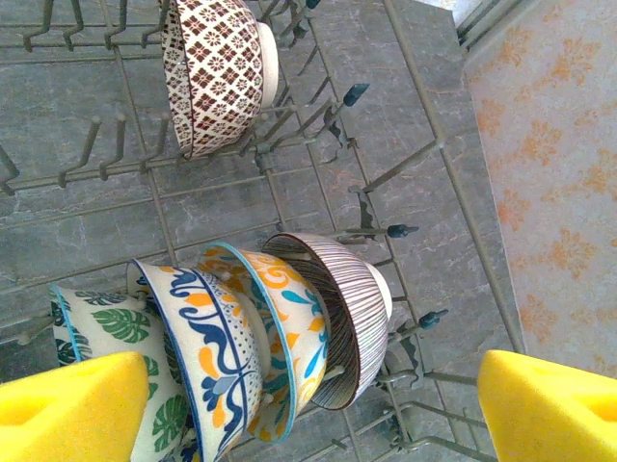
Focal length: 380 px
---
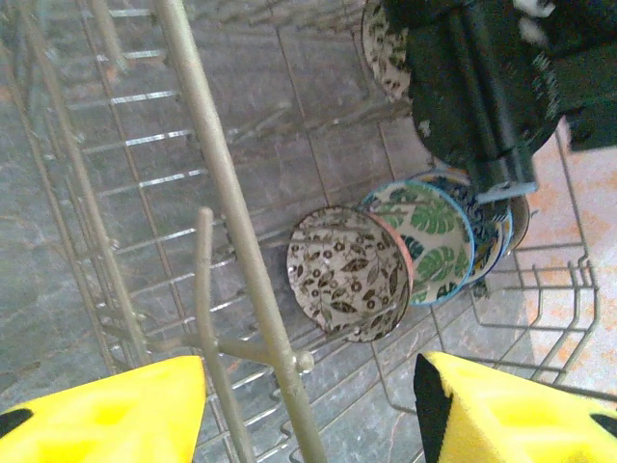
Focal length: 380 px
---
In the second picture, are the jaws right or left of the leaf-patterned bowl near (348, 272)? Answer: left
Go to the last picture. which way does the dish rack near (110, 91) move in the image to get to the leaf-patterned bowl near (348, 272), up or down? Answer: down
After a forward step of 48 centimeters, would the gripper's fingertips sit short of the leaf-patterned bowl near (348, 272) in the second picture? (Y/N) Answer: N
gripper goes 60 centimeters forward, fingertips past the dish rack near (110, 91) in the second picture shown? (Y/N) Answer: Y
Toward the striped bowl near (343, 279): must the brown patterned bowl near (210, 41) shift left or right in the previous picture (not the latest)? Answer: right
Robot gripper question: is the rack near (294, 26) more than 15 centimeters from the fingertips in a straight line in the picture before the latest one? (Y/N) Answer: Y
